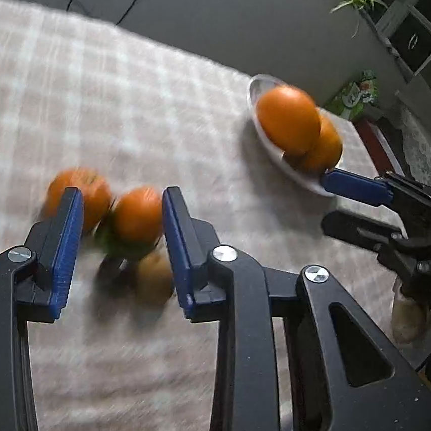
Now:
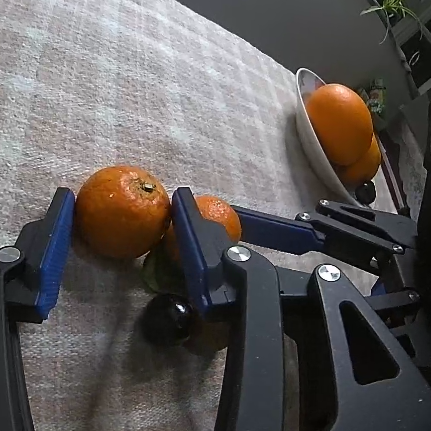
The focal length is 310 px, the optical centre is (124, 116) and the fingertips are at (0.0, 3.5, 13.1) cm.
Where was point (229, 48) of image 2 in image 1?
[187, 70]
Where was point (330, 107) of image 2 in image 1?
[274, 107]
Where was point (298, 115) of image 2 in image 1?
[253, 118]
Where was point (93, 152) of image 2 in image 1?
[62, 164]
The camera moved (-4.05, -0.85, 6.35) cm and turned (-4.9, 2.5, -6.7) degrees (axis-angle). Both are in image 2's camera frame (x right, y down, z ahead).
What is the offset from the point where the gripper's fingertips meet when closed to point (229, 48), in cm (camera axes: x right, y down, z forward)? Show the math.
In image 1: (187, 70)
Lens distortion: too large to triangulate
Depth by eye ≈ 30.4 cm
Right of the camera ≈ 11.0 cm
Down from the camera ≈ -7.0 cm
From the fingertips = (right, down, depth) − fingertips = (11.0, -7.0, 30.4) − (0.0, 3.5, 13.1) = (11.0, -10.5, 17.3) cm
Between the fingers? no
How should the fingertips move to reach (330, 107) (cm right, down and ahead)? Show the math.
In image 1: (274, 107)
Lens distortion: too large to triangulate
Depth by eye ≈ 22.6 cm
Right of the camera ≈ 18.0 cm
Down from the camera ≈ -0.7 cm
From the fingertips = (right, down, depth) − fingertips = (18.0, -0.7, 22.6) − (0.0, 3.5, 13.1) = (18.0, -4.2, 9.5) cm
Between the fingers? no
